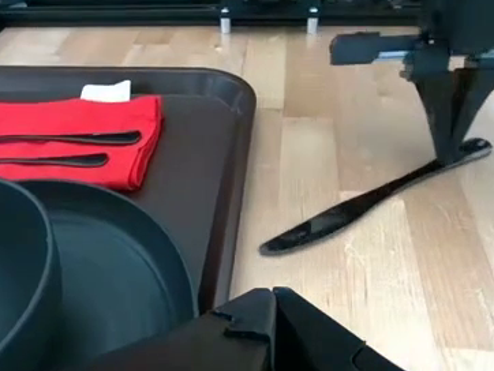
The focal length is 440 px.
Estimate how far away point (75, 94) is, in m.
0.442
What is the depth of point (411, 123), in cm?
40.2
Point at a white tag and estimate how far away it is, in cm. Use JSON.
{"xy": [111, 93], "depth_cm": 42.0}
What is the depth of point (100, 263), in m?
0.287
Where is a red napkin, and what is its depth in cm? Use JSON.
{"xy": [74, 116], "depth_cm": 40.9}
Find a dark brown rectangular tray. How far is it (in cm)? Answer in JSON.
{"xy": [190, 195], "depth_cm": 34.8}
